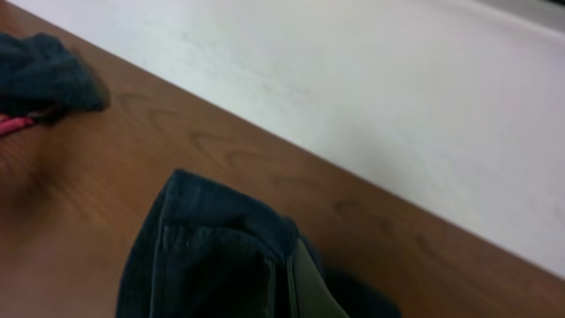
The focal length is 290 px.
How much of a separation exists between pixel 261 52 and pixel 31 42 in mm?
451

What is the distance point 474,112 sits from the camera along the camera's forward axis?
16.62 inches

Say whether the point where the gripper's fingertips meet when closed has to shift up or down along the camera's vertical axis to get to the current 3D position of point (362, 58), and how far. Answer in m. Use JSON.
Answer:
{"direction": "up", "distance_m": 0.189}

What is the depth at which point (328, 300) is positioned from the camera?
2.39 inches

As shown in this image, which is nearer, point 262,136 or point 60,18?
point 262,136

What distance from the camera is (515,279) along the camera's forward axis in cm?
53.0

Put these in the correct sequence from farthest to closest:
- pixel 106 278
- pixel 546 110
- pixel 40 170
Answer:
pixel 40 170
pixel 106 278
pixel 546 110

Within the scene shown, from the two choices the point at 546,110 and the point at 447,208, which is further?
the point at 447,208

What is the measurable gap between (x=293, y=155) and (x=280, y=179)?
0.232 feet

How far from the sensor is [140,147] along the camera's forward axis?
0.58m

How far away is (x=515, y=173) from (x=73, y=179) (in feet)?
2.46

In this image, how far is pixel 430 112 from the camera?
0.45 m

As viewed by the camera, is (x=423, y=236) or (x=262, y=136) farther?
(x=262, y=136)

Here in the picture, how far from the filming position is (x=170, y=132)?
61.2 cm

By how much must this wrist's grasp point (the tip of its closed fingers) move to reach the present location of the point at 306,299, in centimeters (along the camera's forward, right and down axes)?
(-3.3, 0.6, -0.4)

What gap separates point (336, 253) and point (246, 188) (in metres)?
0.20

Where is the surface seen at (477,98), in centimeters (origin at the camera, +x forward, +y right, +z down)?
(40.8, 28.3, -8.5)

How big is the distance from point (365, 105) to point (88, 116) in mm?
564

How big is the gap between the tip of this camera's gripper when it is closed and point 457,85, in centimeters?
42.7

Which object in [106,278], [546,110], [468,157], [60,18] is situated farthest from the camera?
[60,18]

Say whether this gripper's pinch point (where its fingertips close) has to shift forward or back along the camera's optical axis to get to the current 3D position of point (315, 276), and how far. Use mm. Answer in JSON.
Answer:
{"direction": "back", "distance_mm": 24}

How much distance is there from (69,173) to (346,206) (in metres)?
0.52

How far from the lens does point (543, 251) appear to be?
530 millimetres

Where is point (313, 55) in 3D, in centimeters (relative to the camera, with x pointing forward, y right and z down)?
(47.6, 5.6, -17.1)

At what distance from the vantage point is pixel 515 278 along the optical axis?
0.53 meters

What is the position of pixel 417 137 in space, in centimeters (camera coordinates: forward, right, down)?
(49.1, 23.6, -3.5)

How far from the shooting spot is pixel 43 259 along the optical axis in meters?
0.43
